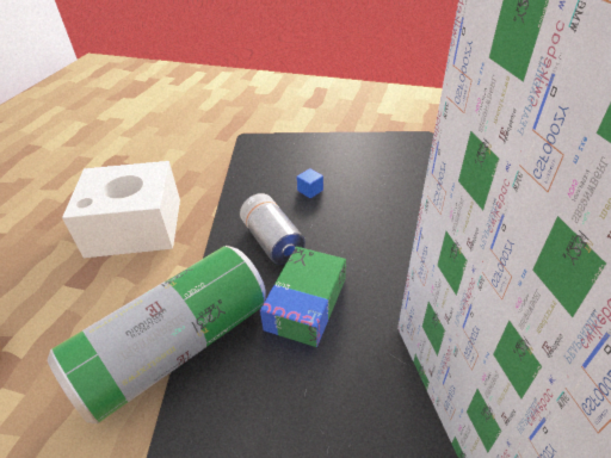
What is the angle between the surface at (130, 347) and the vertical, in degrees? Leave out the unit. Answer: 54
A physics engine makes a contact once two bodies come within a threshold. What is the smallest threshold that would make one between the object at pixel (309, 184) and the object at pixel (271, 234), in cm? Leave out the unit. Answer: 4
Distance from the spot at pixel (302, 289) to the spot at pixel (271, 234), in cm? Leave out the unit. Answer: 6
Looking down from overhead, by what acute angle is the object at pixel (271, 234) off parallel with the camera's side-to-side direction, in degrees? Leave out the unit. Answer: 60
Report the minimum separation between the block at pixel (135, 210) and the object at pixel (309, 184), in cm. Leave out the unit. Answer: 12
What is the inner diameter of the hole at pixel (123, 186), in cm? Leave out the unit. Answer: 3
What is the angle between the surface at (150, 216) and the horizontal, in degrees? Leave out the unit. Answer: 90
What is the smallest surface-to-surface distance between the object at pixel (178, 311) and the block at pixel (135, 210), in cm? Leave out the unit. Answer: 7
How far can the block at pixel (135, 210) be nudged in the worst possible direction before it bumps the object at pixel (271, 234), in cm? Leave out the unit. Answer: 6
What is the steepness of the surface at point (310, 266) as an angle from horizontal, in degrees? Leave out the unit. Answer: 0
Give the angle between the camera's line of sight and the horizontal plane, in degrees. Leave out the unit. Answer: 42
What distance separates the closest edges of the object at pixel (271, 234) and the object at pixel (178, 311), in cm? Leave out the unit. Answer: 3
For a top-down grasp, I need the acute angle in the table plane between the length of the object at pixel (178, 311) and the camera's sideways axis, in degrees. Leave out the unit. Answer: 42
